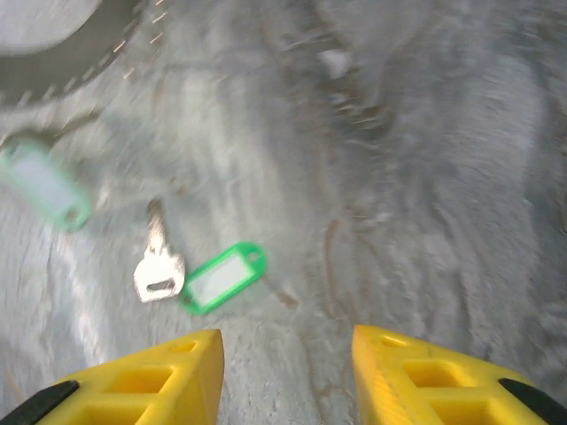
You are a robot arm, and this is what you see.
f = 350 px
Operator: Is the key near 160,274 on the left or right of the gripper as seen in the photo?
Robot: My answer: left.
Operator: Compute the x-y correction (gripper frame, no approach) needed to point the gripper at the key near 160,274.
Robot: Move the gripper 65 millimeters to the left and 33 millimeters down.
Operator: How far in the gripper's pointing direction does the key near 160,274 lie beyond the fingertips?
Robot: Roughly 79 millimeters.
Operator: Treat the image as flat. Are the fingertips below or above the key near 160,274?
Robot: The fingertips appear below the key near 160,274 in the image.
